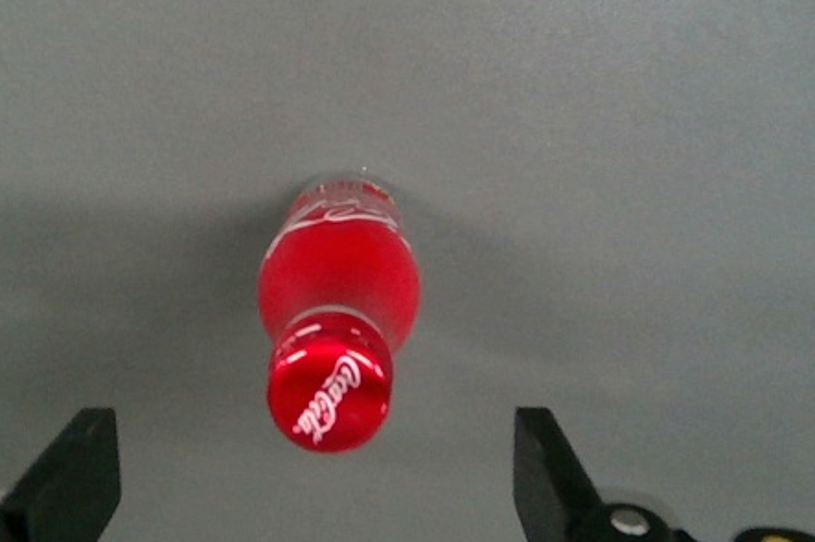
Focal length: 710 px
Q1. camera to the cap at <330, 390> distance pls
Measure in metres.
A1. That's 0.15 metres.

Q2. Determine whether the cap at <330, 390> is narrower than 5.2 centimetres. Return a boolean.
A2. true

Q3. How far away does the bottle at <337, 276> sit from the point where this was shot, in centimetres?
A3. 19 centimetres or so.

